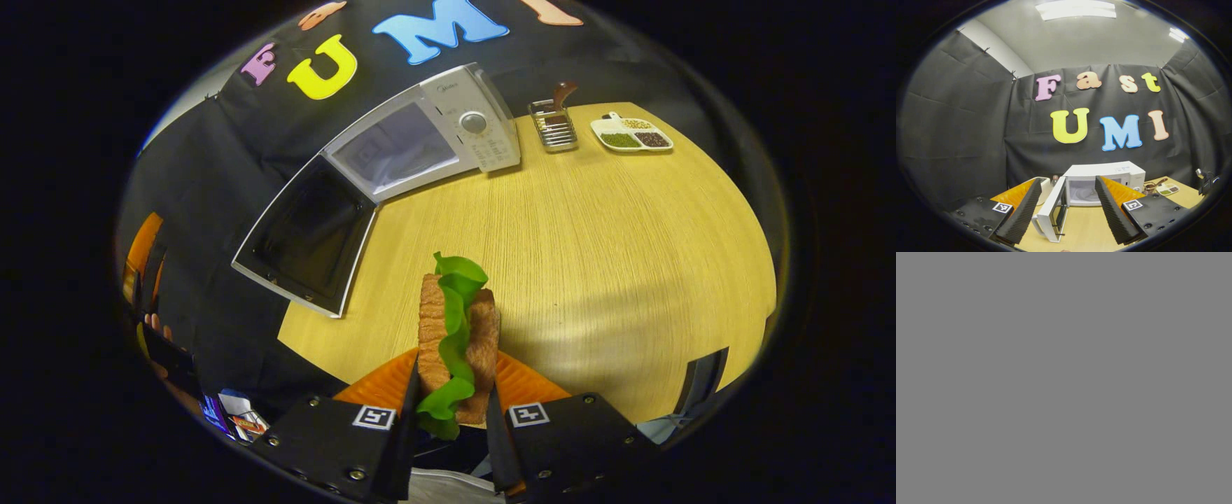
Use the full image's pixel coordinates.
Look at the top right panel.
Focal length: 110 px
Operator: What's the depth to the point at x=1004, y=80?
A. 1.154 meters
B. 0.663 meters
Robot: A. 1.154 meters
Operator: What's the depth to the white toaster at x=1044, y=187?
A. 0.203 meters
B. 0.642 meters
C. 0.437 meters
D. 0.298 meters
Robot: B. 0.642 meters
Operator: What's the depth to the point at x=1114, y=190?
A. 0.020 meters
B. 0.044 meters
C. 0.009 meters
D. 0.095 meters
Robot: D. 0.095 meters
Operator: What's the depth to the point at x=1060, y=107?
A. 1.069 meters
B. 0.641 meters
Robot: A. 1.069 meters
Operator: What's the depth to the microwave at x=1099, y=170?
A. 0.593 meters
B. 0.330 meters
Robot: A. 0.593 meters
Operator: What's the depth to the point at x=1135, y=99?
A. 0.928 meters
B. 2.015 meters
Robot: A. 0.928 meters
